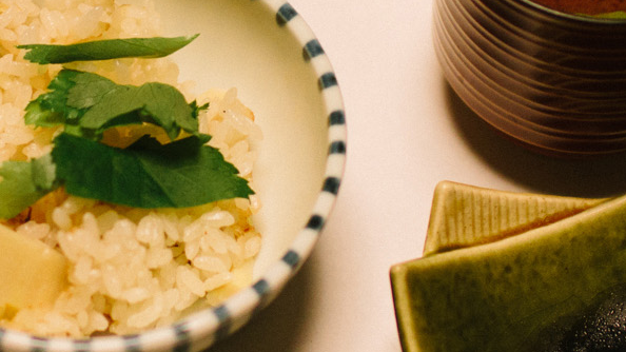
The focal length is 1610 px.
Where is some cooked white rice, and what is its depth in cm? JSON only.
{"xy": [84, 231], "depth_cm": 34.9}
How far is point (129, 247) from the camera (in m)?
0.349
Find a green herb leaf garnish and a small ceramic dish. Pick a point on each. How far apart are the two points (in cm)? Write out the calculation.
Green herb leaf garnish: pixel (113, 163), depth ≈ 35.1 cm
Small ceramic dish: pixel (217, 57), depth ≈ 40.2 cm
Gap across the image ≈ 3.2 cm
Depth gap = 40.2 − 35.1 = 5.1 cm
Distance = √(gap across the image² + depth gap²) = √(3.2² + 5.1²) = 6.0 cm
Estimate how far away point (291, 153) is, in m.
0.382
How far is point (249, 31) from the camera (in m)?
0.393
